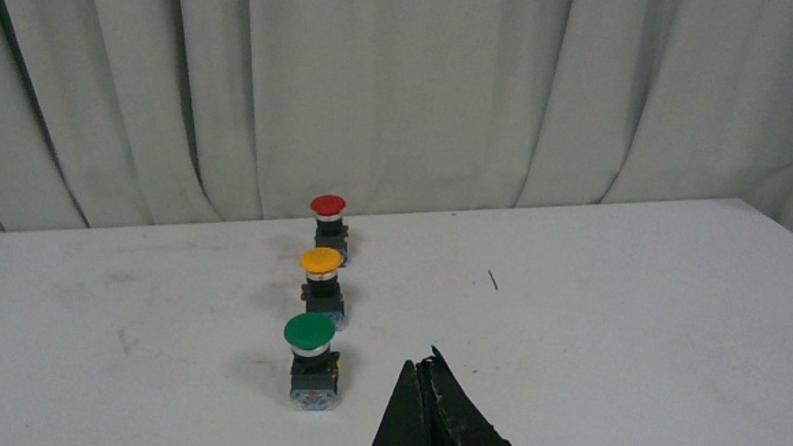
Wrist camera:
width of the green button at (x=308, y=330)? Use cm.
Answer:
3.6
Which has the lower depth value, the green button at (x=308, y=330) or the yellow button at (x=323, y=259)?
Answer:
green button
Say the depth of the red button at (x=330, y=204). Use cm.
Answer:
58.1
